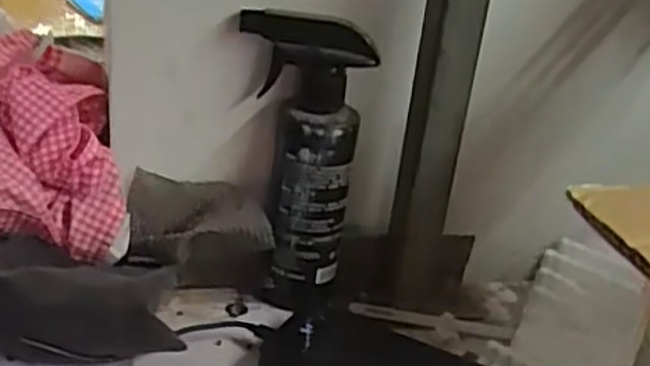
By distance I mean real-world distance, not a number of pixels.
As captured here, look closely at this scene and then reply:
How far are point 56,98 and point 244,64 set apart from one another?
12.9 cm

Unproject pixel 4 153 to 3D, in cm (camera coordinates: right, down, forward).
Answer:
(-21.1, -2.0, 51.6)

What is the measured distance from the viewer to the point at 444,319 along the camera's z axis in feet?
1.892

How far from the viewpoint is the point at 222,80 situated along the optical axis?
0.550m

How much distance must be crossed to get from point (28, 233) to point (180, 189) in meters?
0.107

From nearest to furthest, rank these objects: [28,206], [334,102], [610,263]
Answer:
[28,206] → [334,102] → [610,263]

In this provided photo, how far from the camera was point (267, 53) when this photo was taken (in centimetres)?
53.3

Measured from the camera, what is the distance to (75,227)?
531 millimetres

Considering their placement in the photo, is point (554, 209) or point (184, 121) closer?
point (184, 121)

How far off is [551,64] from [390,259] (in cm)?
18.5

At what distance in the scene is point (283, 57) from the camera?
1.739 ft

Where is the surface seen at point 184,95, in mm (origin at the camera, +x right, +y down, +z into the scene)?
(-100, -62, 568)

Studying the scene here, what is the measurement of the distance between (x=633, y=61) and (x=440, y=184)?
172 mm

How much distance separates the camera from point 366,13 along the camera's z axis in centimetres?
59.0

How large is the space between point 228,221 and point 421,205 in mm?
143

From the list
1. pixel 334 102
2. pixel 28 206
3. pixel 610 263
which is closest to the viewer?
pixel 28 206

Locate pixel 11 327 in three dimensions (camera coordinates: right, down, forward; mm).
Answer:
(-186, 86, 460)

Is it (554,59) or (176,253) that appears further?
(554,59)

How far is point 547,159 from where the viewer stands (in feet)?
2.113

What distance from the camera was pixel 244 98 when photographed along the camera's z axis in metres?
0.554

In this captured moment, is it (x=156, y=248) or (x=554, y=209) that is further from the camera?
(x=554, y=209)

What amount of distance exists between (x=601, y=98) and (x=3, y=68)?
45.1 cm

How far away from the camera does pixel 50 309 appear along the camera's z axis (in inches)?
18.07
